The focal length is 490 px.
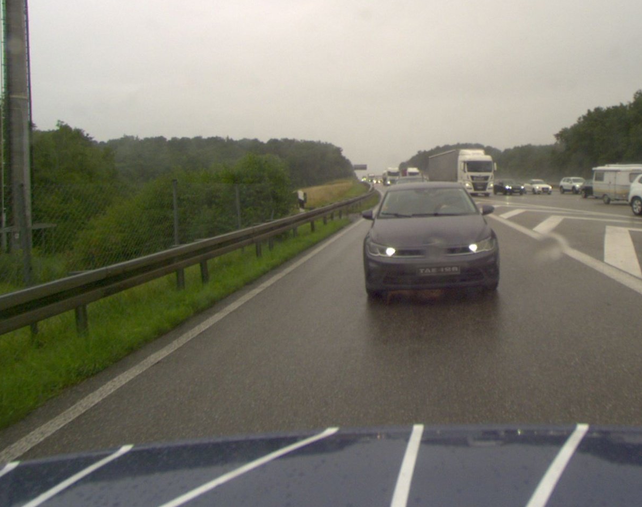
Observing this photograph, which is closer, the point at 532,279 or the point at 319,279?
the point at 532,279

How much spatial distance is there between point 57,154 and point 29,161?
1769cm

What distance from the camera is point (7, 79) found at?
130 ft

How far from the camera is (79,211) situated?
45574 millimetres

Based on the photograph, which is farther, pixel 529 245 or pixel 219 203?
pixel 219 203

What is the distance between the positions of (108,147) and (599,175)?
66073mm

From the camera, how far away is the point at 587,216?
53.3 ft

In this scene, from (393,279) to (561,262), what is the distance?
4.21 meters

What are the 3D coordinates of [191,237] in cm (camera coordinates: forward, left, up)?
(1480, 339, 55)

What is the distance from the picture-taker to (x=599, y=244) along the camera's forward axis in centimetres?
979

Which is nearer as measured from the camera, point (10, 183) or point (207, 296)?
point (207, 296)

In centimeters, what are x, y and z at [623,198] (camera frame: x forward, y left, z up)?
(1593, -1115, 189)

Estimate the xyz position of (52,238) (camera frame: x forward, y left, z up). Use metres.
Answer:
(44.10, 20.36, 1.60)

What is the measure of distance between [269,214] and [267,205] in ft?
0.97

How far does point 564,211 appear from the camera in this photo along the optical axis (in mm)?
18838

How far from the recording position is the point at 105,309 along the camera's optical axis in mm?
5620

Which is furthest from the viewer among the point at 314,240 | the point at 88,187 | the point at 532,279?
the point at 88,187

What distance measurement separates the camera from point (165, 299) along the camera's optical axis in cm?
826

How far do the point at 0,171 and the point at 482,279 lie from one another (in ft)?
145

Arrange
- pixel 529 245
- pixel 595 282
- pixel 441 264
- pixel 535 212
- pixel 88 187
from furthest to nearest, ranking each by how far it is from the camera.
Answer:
pixel 88 187
pixel 535 212
pixel 529 245
pixel 595 282
pixel 441 264

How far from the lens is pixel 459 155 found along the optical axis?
40.7 meters

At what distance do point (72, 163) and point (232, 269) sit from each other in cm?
5706

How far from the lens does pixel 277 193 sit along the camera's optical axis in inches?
537
